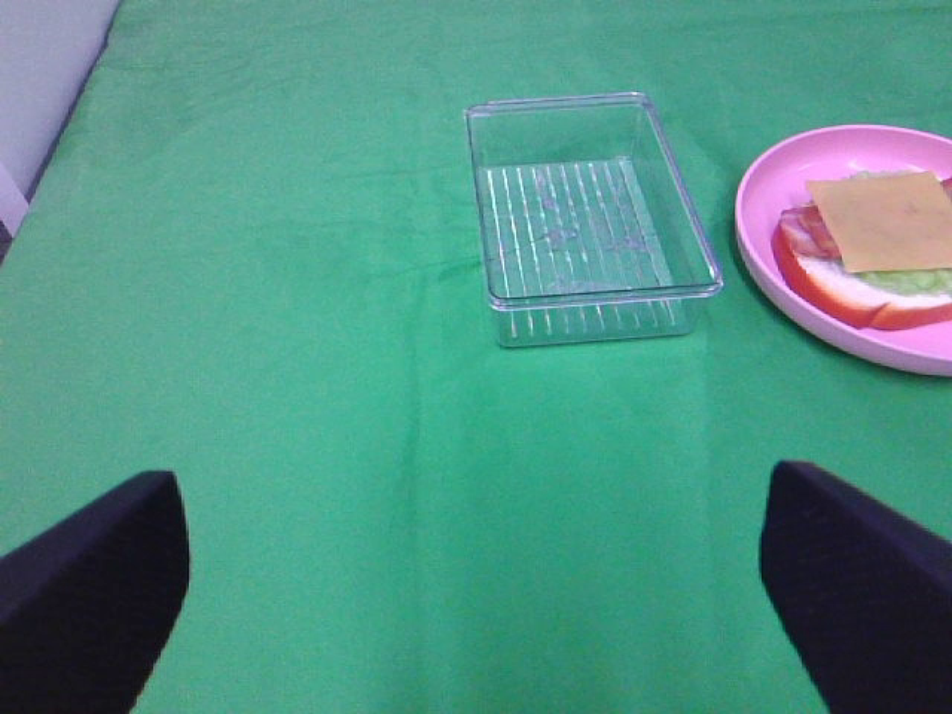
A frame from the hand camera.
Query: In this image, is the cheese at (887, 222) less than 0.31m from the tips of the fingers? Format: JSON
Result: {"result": false}
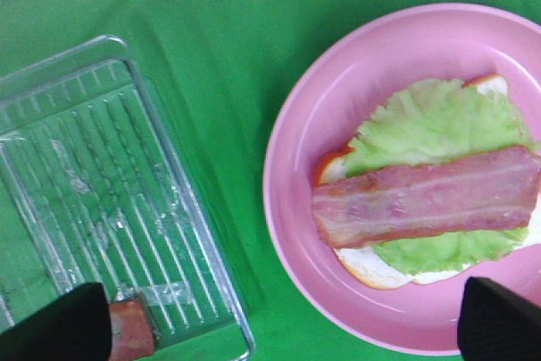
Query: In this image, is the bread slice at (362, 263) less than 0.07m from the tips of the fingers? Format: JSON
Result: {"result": false}
